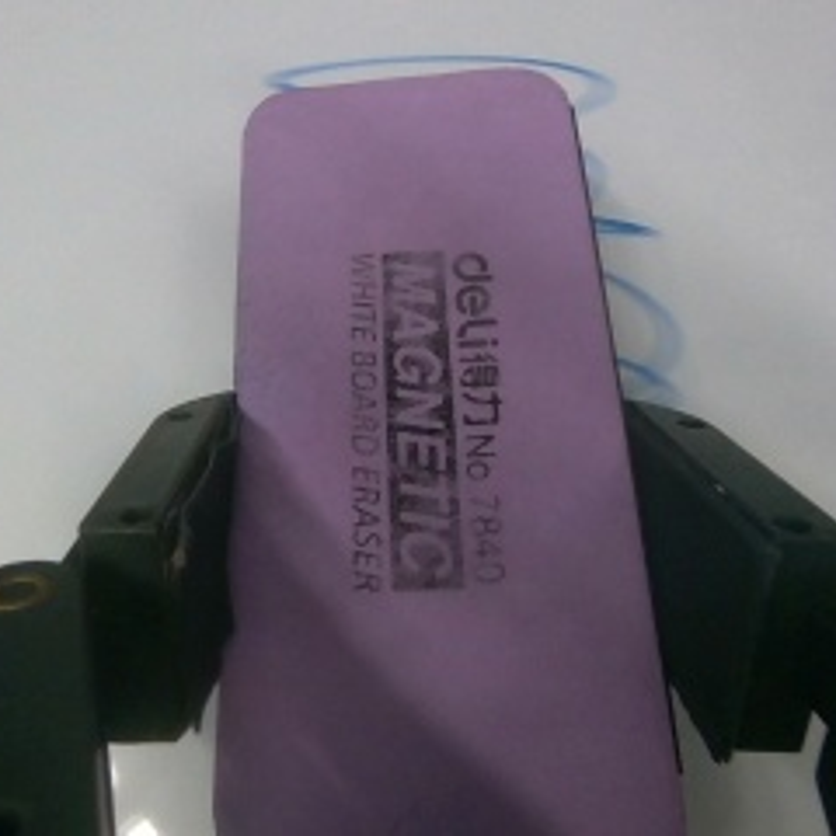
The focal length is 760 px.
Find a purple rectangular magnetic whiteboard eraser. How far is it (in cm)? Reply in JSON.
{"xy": [440, 698], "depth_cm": 7.9}
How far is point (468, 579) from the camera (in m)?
0.083
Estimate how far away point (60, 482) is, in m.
0.132
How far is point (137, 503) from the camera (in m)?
0.072
